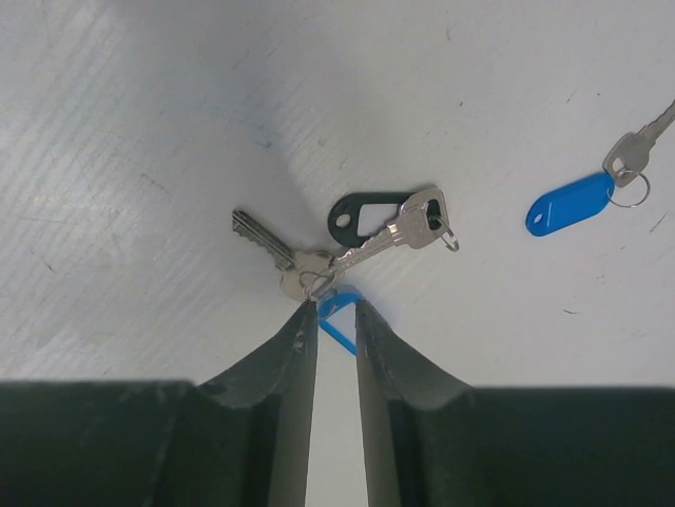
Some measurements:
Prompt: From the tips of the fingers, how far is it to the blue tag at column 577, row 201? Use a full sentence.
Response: From the fingertips, the distance to the blue tag at column 577, row 201 comes to 130 mm.

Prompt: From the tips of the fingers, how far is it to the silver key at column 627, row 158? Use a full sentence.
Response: From the fingertips, the distance to the silver key at column 627, row 158 comes to 157 mm.

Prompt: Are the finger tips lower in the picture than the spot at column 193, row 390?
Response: No.

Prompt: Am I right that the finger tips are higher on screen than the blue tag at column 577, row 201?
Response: No.

